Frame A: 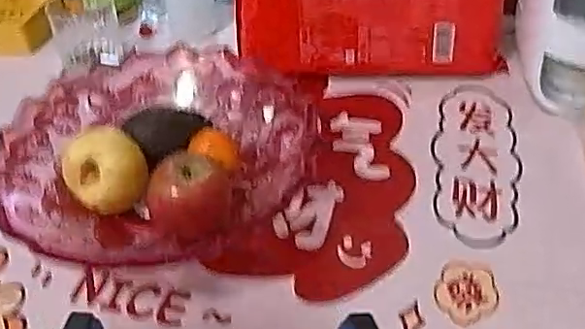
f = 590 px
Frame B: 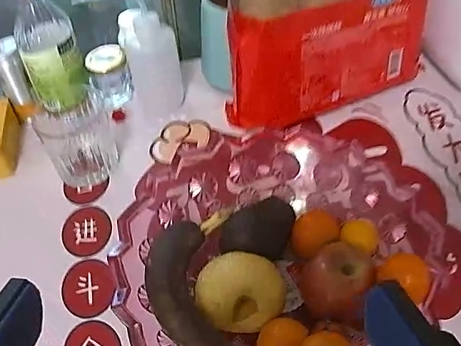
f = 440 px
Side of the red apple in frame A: left.
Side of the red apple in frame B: right.
